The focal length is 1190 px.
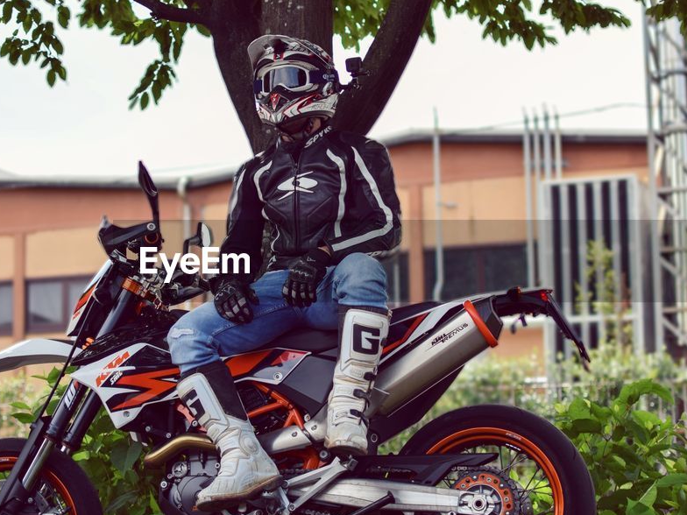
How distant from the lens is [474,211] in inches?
919

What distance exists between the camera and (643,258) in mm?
20150

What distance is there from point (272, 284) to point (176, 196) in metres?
21.0

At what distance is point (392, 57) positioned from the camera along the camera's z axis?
17.3 ft

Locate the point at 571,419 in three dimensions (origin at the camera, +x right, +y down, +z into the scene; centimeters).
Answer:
(97, 69, 509)

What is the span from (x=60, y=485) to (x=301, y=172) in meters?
1.52

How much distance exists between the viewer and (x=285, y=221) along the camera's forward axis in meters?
4.63

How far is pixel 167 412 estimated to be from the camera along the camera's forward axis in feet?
15.0

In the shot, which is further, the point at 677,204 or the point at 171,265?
the point at 677,204

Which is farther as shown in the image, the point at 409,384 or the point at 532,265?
the point at 532,265

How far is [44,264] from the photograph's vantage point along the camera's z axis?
26.9 meters

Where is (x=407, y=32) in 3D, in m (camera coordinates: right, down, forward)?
(0.28, -1.00, 5.29)

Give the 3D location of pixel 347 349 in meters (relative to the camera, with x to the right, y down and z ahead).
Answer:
(0.01, 0.33, 4.23)

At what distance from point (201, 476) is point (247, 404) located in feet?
1.04

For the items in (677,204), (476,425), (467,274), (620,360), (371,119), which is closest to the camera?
(476,425)

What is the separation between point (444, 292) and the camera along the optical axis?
2332 centimetres

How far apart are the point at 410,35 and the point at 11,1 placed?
333 centimetres

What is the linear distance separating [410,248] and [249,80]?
18459 millimetres

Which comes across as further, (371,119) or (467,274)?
(467,274)

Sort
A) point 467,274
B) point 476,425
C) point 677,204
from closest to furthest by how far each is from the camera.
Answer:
point 476,425 → point 677,204 → point 467,274

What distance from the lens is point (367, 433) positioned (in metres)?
4.36

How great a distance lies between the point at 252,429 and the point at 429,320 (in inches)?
30.1

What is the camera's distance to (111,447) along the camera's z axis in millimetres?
4892
